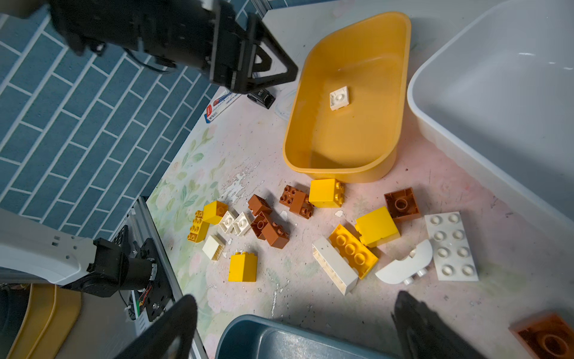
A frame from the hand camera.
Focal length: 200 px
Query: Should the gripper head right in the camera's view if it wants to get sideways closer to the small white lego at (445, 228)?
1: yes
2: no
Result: 1: yes
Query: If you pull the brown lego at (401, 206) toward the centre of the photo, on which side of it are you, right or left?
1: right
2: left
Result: 2: left
